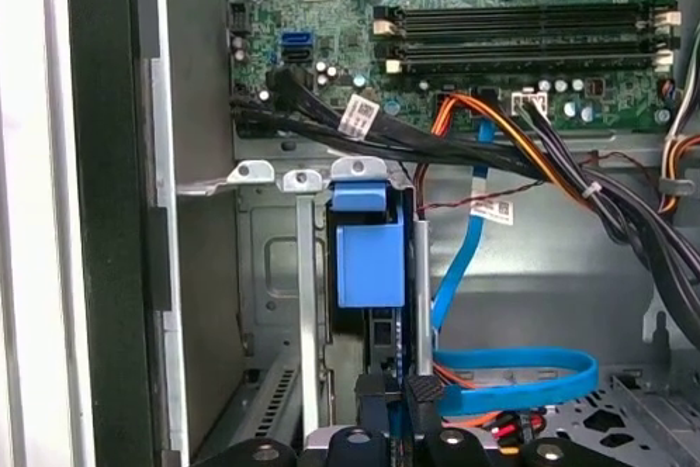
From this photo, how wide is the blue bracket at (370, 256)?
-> 21 mm
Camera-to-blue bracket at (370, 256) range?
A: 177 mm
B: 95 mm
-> A
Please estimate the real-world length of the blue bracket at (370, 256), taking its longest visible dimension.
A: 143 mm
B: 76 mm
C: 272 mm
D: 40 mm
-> D
